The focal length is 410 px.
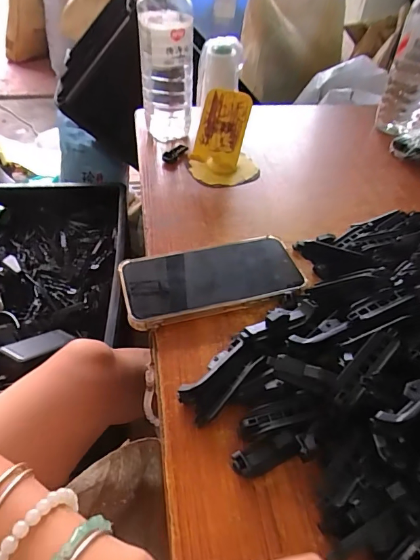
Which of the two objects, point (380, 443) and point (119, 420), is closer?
point (380, 443)

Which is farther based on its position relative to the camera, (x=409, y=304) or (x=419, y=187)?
(x=419, y=187)

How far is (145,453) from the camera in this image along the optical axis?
33.8 cm

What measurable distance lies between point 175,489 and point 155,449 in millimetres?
88

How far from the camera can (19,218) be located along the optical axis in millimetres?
1002

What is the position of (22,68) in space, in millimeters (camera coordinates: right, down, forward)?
(-1094, -1233, 2407)

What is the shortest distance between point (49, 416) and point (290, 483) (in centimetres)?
23.4

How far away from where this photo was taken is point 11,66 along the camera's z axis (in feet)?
7.950

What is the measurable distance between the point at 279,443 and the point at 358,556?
7.5 centimetres

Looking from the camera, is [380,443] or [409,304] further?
[409,304]

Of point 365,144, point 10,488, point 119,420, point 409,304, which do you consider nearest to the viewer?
point 10,488

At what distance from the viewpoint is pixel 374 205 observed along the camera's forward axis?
0.515 meters

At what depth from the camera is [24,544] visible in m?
0.206

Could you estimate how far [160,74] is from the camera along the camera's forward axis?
0.536 meters

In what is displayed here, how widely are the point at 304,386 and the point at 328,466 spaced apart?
0.172ft

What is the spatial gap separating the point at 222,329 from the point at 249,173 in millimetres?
261

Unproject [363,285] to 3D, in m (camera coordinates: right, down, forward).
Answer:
(0.126, 0.005, 0.338)

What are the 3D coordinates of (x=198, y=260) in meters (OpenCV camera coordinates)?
(-0.011, -0.020, 0.405)

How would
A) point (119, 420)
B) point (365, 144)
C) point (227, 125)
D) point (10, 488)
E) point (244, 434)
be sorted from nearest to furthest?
point (10, 488), point (244, 434), point (119, 420), point (227, 125), point (365, 144)

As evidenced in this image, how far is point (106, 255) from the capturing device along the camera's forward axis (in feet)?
2.960

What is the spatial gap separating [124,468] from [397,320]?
23.7 centimetres

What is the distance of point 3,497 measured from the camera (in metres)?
0.226

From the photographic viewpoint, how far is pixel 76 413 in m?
0.403
